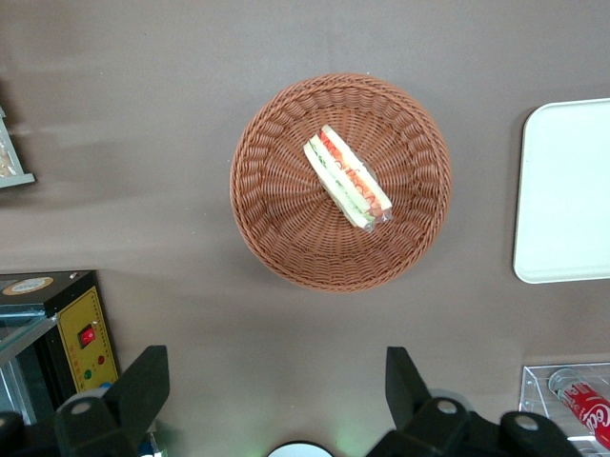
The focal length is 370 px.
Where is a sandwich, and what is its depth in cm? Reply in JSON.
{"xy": [346, 177], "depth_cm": 44.6}
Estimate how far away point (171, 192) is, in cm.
55.1
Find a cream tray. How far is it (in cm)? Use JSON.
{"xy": [567, 191], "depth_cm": 53.5}
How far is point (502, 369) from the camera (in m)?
0.626
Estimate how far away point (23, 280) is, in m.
0.562
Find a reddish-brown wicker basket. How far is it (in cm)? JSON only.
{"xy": [267, 229], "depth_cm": 54.4}
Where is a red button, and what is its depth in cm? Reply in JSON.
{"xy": [88, 335], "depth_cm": 55.7}
